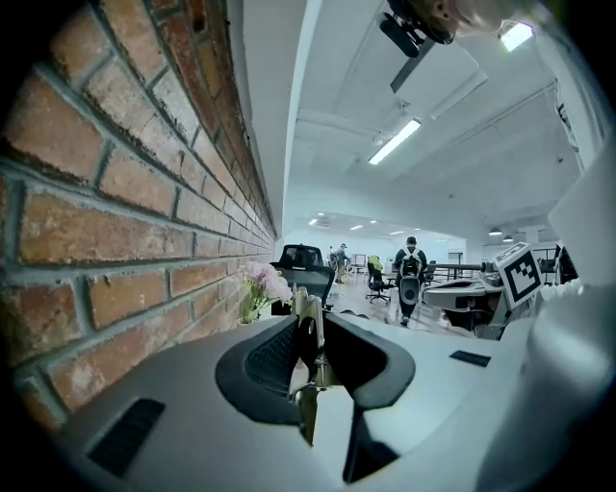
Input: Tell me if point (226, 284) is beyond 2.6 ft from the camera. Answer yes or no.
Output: no
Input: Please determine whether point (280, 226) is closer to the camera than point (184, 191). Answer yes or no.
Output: no
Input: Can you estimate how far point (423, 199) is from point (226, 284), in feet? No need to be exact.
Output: 16
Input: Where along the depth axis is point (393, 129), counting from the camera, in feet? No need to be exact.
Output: 5
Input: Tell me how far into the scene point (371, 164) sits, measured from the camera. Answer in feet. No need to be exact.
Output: 9
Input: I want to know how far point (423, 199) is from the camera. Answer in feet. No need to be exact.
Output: 11
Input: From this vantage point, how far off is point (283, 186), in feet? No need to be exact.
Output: 2
